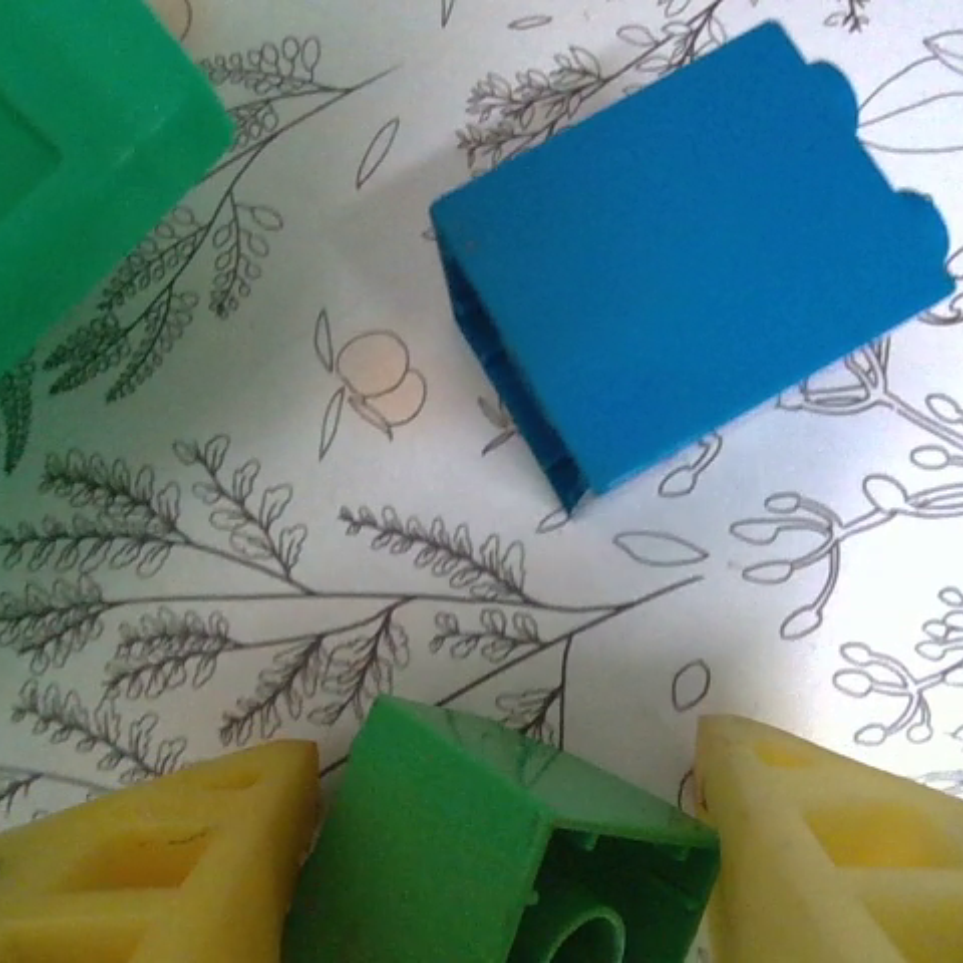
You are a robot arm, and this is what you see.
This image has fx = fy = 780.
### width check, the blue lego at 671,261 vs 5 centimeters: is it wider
no

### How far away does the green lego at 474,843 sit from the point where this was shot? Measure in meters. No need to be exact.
0.07 meters.

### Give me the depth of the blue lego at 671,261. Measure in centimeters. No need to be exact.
Around 7 centimeters.

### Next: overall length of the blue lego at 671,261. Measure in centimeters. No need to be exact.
Best guess, 5 centimeters.

